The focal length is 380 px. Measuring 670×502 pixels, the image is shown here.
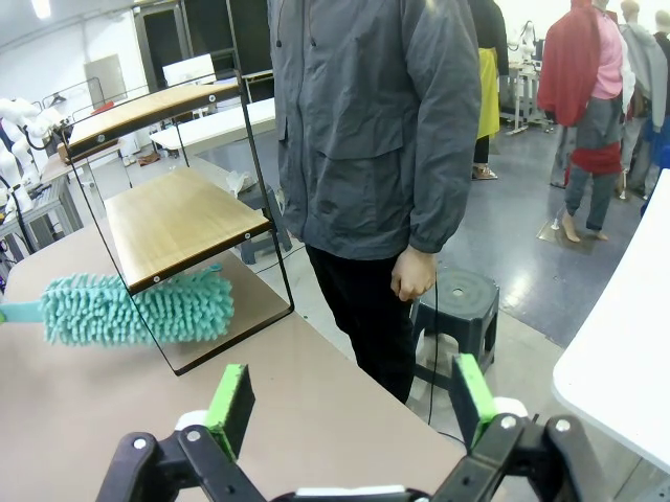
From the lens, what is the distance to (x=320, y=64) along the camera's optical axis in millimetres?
574

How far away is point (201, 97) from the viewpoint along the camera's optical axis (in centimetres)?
36.8

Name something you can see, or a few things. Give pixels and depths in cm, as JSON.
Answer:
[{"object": "shelf", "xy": [183, 220], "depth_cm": 53.5}]

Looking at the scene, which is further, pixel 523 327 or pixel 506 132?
pixel 506 132

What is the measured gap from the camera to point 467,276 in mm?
1345

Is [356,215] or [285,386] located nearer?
[285,386]

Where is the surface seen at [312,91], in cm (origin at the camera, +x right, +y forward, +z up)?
(-3.9, 60.4, 29.5)

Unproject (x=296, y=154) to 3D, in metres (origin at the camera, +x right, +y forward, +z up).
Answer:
(-0.076, 0.721, 0.214)

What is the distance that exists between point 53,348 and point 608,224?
116.48 inches

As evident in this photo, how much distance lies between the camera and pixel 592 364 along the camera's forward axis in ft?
1.344

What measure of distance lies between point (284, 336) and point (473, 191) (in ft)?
8.551

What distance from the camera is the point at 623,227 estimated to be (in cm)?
209.2

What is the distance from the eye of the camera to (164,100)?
0.371 metres

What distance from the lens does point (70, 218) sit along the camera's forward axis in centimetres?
202.9

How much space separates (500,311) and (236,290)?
4.670 feet

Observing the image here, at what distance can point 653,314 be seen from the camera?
452 millimetres

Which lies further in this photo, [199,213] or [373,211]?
[373,211]

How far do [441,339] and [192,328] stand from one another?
3.537 ft
